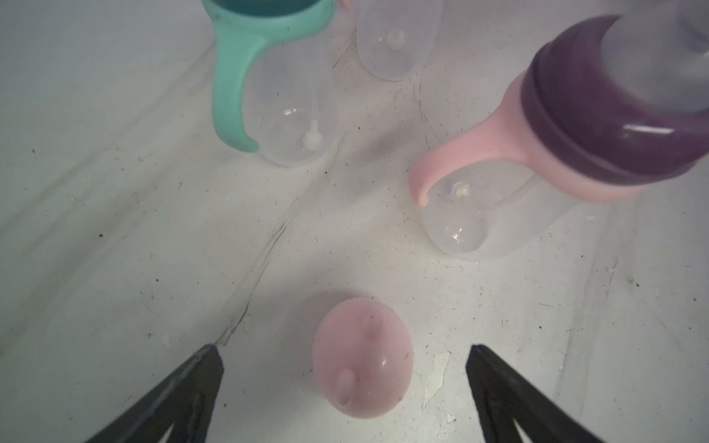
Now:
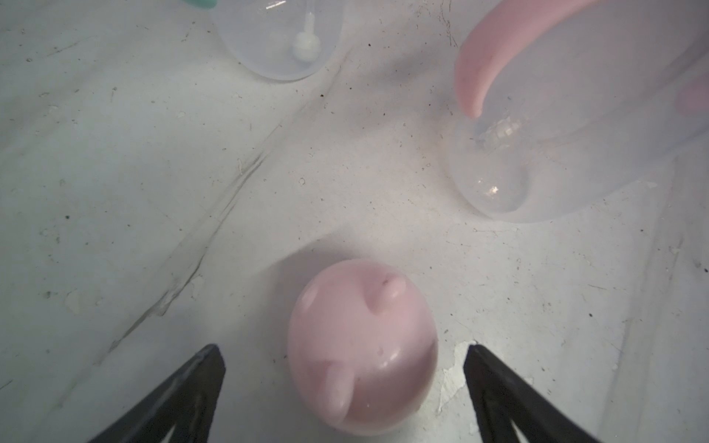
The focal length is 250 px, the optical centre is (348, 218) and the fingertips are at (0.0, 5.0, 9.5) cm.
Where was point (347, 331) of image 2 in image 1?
[350, 349]
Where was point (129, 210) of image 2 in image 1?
[197, 272]
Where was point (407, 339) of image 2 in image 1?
[391, 353]
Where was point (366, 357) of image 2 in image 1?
[363, 365]
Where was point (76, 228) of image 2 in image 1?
[163, 287]
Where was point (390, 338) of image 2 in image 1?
[379, 353]
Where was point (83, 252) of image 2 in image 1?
[169, 304]
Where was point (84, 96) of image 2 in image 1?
[161, 191]
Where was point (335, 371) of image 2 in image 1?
[344, 376]
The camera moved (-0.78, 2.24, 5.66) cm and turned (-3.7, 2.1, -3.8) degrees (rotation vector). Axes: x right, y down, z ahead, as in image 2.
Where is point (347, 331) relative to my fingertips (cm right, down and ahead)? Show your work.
Match in image 1: (350, 349)
Lens distortion: small, but non-square pixels can throw off triangulation
Depth ≈ 8.6 cm
Right of the camera ≈ 0.0 cm
Down from the camera ≈ 3.6 cm
Offset = (right, down, depth) - fingertips = (0.0, 3.6, 8.6) - (0.0, 5.0, 9.5) = (0.0, -1.4, -0.9) cm
Between the fingers? maybe
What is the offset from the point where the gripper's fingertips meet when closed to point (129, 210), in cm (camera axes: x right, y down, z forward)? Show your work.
Match in image 1: (197, 272)
Lens distortion: small
Corrected for the turn = (197, 272) rotated by (3.7, -2.1, 3.8) degrees = (183, 246)
Shift in x = 183 - 129 = 54 px
Pixels from centre = 183 - 348 = -165 px
Depth = (focal length × move right - pixels from centre × move ahead) / shift = (250 × (-0.78) - (-165) × 5.66) / 54 = (-195 - (-933.9)) / 54 = 738.9 / 54 = 13.7 cm
Right of the camera = (x - centre x) × depth / focal length = (129 - 348) × 13.7 / 250 = -12.0 cm
Down from the camera = (y - centre y) × depth / focal length = (210 - 218) × 13.7 / 250 = -0.4 cm
Offset = (right, down, depth) - fingertips = (-12.0, -0.4, 13.7) - (0.0, 5.0, 9.5) = (-12.0, -5.4, 4.2) cm
Between the fingers? no
